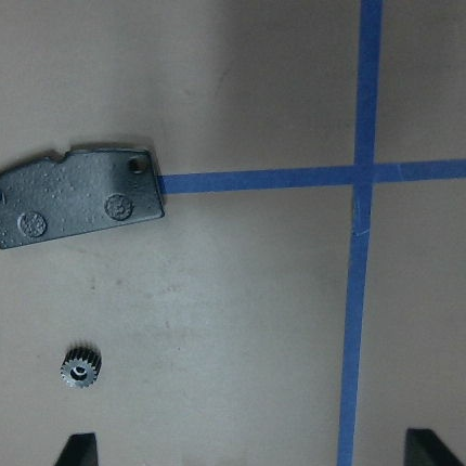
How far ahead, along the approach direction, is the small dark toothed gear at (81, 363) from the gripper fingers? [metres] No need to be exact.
The gripper's remaining advance to be level with the small dark toothed gear at (81, 363) is 0.13 metres.
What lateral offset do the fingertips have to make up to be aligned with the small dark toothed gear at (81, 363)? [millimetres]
Measured left/right from the fingertips, the small dark toothed gear at (81, 363) sits 86 millimetres left.
